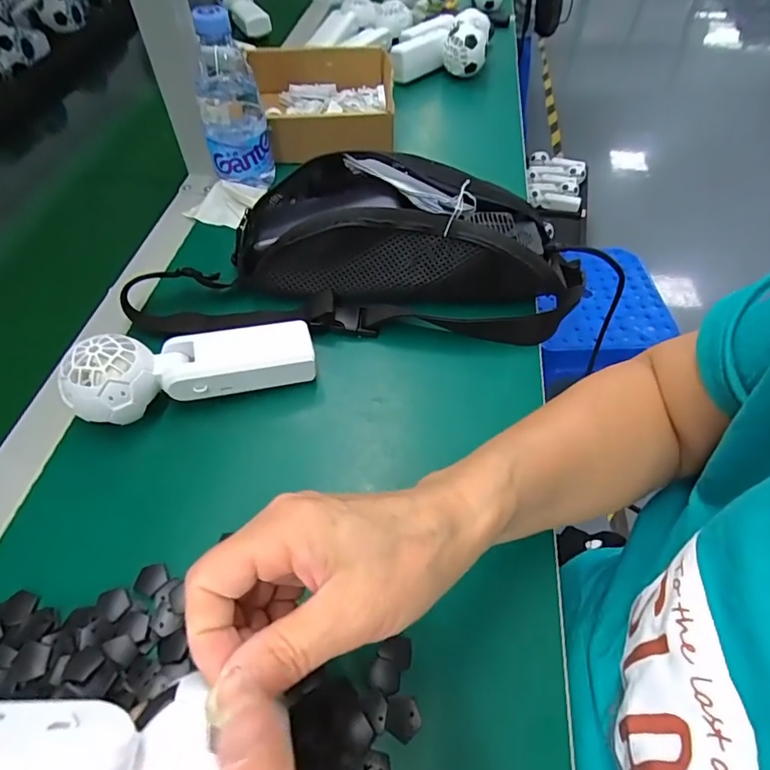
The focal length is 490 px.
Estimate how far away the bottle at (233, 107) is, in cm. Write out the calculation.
Endpoints: (209, 4), (248, 185)
Real size ≈ 18.5 cm
Size in pixels = √((248 − 209)² + (185 − 4)²) = 185 px
Distance = focal length × real size ÷ size in pixels = 490 × 18.5 ÷ 185 = 49.0 cm
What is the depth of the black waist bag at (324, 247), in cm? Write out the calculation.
Endpoints: (123, 285), (582, 296)
Real size ≈ 39.4 cm
Size in pixels = √((582 − 123)² + (296 − 285)²) = 459 px
Distance = focal length × real size ÷ size in pixels = 490 × 39.4 ÷ 459 = 42.1 cm
